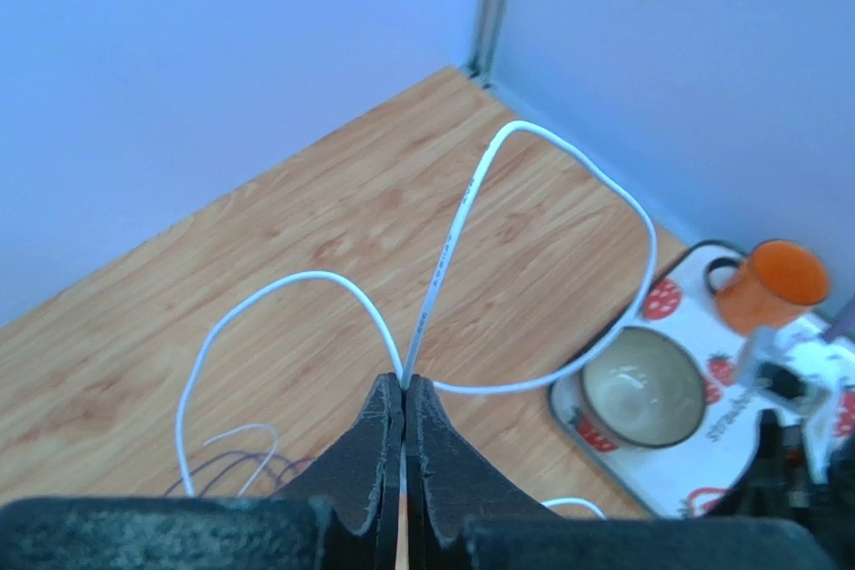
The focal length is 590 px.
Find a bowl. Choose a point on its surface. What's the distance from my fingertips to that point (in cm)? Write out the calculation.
Where the fingertips would meet: at (405, 394), depth ~ 14.9 cm
Bowl: at (641, 379), depth ~ 63.1 cm
Ahead = object depth - fingertip depth = 63.1 - 14.9 = 48.2 cm
Right of the fingertips ~ 25.0 cm
Down from the fingertips ~ 4.6 cm
Distance = sqrt(ahead**2 + right**2 + down**2) = sqrt(48.2**2 + 25.0**2 + 4.6**2) = 54.5 cm
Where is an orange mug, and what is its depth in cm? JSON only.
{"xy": [779, 281], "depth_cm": 66.5}
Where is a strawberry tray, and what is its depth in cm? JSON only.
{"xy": [674, 478], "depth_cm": 61.4}
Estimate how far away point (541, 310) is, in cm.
70.6
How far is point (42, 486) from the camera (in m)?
0.573
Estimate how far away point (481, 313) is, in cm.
70.0
